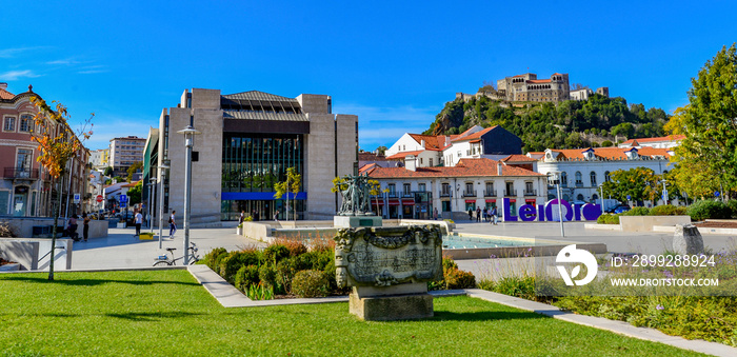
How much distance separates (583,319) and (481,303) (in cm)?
166

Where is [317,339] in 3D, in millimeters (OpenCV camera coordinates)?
(-588, 1855, 4812)

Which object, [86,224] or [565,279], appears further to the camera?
[86,224]

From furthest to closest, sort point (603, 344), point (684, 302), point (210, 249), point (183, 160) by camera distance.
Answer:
1. point (183, 160)
2. point (210, 249)
3. point (684, 302)
4. point (603, 344)

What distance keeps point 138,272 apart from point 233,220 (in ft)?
126

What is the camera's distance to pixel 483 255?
14531 mm

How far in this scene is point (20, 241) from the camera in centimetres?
1227

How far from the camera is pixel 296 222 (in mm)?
33750

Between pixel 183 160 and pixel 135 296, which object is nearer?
pixel 135 296

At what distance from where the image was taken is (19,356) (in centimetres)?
395

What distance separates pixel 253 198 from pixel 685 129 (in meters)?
41.8

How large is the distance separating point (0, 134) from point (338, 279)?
135 feet

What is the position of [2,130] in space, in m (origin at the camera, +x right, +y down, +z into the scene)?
(-29.75, -3.94, 33.97)

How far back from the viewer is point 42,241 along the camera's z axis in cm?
1223

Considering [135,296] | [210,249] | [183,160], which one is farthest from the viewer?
[183,160]

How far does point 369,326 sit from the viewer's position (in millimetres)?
5395

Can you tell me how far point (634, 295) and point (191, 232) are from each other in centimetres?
3197

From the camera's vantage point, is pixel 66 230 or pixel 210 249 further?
pixel 66 230

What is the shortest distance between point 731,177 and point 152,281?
110 ft

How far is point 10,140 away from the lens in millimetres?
34219

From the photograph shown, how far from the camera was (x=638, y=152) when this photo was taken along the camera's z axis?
78500 mm

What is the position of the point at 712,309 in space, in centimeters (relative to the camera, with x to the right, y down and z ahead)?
(443, 168, 538)

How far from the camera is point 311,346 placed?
4.52 meters
